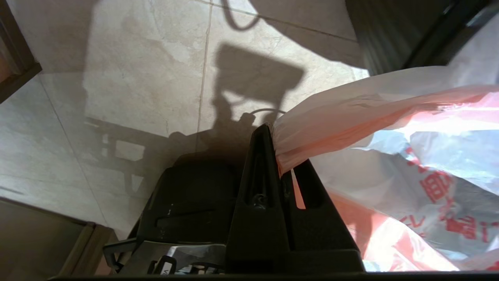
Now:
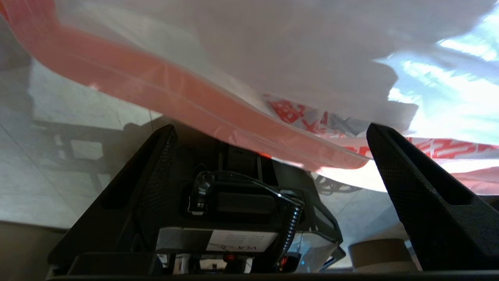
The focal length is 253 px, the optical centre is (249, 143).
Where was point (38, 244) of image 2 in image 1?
[58, 232]
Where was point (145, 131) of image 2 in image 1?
[189, 141]
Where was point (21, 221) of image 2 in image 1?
[47, 208]
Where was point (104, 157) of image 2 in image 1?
[142, 159]
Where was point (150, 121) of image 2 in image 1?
[196, 132]
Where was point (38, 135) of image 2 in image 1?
[88, 131]
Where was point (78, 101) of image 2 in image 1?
[135, 106]
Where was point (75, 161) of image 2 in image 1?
[115, 160]
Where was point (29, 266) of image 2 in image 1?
[48, 254]
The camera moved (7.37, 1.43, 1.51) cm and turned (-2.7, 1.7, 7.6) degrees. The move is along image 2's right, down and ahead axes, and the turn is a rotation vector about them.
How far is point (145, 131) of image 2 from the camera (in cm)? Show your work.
Match in image 1: (189, 141)
Lens distortion: small
Corrected for the turn = (189, 141) rotated by (2.7, -1.7, -7.6) degrees = (180, 138)
Disparity in x = 180 - 145 = 35 px
Pixels from centre = 180 - 249 = -69 px
Depth = (focal length · move right - pixels from centre · move ahead) / disparity = (253 · 7.37 - (-69) · 1.51) / 35 = (1864.61 - (-104.19)) / 35 = 1968.8 / 35 = 56.3 cm
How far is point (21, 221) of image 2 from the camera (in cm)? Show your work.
Match in image 1: (47, 208)
Lens distortion: small
Corrected for the turn = (47, 208) rotated by (2.7, -1.7, -7.6) degrees = (47, 224)
Disparity in x = 47 - 21 = 26 px
Pixels from centre = 47 - 249 = -202 px
Depth = (focal length · move right - pixels from centre · move ahead) / disparity = (253 · 7.37 - (-202) · 1.51) / 26 = (1864.61 - (-305.02)) / 26 = 2169.63 / 26 = 83.4 cm
